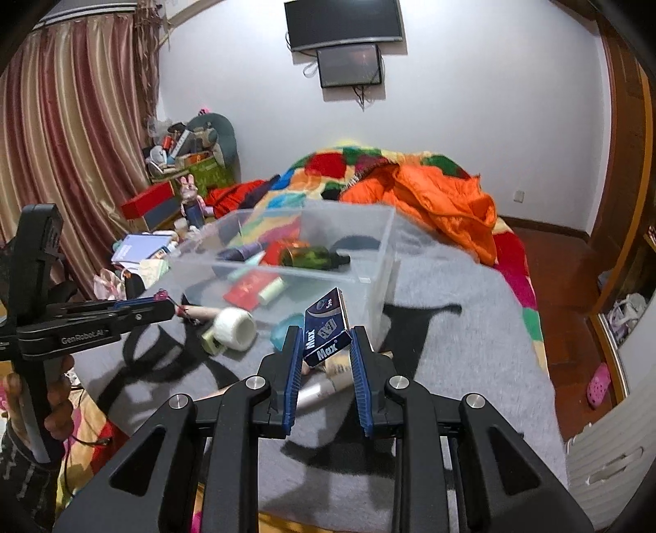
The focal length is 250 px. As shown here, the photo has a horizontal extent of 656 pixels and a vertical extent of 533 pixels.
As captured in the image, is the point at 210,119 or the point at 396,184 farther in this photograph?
the point at 210,119

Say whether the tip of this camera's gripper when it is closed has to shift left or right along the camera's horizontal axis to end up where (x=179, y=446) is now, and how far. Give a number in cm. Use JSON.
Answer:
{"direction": "left", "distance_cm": 3.7}

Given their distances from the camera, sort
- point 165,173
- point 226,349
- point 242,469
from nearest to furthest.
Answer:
point 242,469, point 226,349, point 165,173

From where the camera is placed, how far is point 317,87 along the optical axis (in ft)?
4.571

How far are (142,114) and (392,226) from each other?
2357 millimetres

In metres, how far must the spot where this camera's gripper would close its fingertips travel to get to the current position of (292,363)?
0.042

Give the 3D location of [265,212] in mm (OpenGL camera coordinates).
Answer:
(-87, 92, -373)

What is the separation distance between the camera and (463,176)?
0.755 metres

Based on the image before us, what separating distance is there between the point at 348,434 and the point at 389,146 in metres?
1.771

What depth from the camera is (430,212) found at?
0.444m

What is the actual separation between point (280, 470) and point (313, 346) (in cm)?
10.2

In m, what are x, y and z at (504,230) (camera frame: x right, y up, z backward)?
(0.536, 0.124, -0.601)

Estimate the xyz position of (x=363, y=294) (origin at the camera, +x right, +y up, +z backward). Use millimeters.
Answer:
(31, -17, -194)

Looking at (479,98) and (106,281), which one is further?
(479,98)

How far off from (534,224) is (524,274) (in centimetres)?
159.0

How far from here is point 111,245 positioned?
140.3cm

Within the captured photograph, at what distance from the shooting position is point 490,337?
0.682 feet

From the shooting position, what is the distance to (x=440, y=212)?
427 millimetres

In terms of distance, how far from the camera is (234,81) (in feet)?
4.724

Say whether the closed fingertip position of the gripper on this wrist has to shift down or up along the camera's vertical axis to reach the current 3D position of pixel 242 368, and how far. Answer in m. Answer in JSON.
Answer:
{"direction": "down", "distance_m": 0.052}

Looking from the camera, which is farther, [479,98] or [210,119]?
[210,119]

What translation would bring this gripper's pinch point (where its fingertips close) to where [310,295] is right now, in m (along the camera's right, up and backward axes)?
(-0.012, 0.017, -0.088)

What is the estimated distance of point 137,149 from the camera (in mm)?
1456

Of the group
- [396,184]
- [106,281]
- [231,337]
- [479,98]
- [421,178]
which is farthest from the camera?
[479,98]

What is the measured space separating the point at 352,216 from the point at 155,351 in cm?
29.9

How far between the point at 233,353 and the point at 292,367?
17.0 cm

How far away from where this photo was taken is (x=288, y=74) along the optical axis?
1.358 meters
